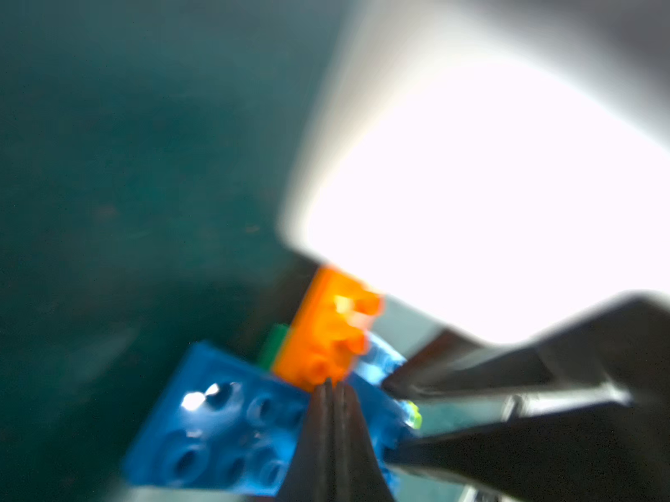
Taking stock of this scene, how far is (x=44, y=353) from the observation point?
0.218 ft

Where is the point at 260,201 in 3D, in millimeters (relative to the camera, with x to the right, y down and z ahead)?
(-27, -17, 103)

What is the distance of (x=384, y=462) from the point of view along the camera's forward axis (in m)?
0.12

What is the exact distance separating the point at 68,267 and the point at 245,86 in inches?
2.80

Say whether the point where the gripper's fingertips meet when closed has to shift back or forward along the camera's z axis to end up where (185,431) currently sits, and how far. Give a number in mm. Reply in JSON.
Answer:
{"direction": "back", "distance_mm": 21}

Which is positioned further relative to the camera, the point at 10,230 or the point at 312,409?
the point at 312,409

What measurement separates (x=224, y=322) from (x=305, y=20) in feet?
0.38

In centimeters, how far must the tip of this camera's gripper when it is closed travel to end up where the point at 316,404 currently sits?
1.4

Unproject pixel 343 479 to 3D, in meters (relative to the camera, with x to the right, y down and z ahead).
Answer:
(0.002, 0.046, 0.061)

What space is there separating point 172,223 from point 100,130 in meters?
0.03

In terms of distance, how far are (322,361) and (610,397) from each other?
81 millimetres

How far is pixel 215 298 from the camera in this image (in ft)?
0.31

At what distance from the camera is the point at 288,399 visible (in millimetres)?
93

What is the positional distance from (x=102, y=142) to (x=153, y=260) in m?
0.03

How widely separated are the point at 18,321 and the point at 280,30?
0.11m

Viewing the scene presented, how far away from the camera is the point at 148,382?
0.08 m

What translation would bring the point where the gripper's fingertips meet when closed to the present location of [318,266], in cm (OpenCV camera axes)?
(-0.8, -4.2, 3.0)

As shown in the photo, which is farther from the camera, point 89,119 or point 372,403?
point 372,403

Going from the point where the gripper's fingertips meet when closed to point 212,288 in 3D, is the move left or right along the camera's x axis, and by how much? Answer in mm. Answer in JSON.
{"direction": "left", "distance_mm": 41}

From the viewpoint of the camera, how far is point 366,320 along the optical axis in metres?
0.12

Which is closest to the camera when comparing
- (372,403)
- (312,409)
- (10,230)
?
(10,230)

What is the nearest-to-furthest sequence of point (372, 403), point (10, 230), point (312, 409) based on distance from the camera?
point (10, 230)
point (312, 409)
point (372, 403)

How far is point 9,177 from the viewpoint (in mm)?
60

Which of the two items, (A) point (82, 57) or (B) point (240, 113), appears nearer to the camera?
(A) point (82, 57)

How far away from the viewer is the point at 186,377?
7.6 centimetres

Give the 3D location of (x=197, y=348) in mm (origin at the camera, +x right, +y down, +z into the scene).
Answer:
(-39, 26, 80)

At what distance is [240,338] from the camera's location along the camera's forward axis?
3.99 inches
